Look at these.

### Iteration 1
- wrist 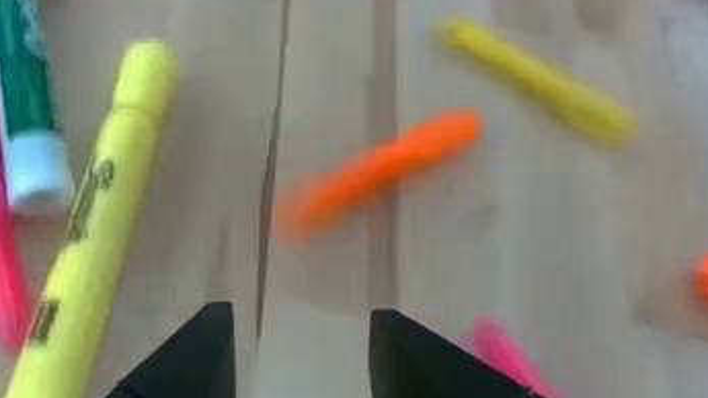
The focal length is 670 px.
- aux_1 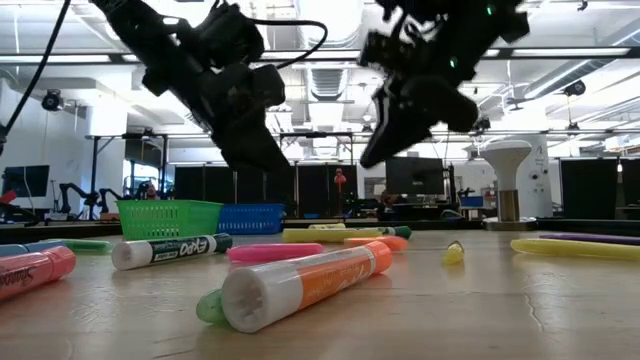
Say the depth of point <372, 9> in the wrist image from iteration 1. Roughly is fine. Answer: 27 centimeters.
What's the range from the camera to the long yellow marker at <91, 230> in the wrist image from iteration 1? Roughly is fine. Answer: 17 centimeters.

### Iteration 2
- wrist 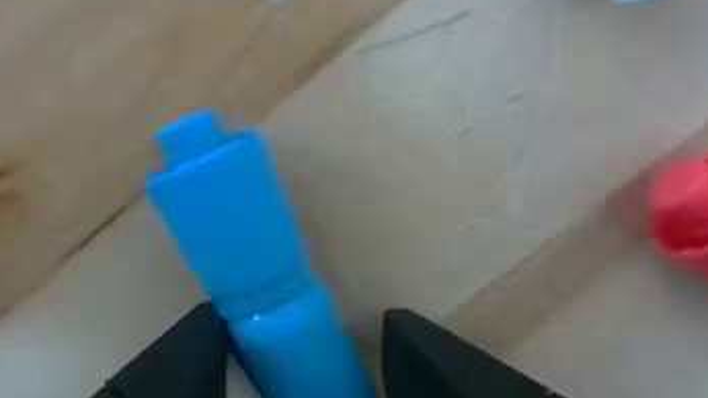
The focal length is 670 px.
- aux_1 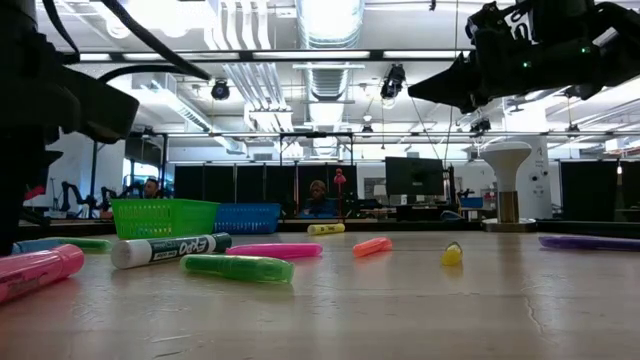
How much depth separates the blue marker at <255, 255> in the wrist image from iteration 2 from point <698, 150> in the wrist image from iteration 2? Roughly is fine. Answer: 2 centimeters.
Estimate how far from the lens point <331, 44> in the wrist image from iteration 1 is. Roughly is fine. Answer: 25 centimeters.
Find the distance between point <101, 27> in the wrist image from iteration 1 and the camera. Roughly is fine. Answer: 22 centimeters.
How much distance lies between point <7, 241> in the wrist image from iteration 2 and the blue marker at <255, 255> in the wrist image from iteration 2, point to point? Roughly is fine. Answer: 4 centimeters.
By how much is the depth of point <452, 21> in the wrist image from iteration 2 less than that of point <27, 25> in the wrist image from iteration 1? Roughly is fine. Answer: 8 centimeters.
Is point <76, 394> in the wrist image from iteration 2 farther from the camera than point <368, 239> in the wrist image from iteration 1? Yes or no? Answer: No.
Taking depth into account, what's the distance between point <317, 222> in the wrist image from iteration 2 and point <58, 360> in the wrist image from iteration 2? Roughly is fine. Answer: 5 centimeters.
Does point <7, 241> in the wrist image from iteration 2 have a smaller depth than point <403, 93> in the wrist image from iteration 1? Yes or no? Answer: Yes.
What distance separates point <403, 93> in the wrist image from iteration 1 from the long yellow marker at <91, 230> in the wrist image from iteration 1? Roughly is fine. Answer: 13 centimeters.
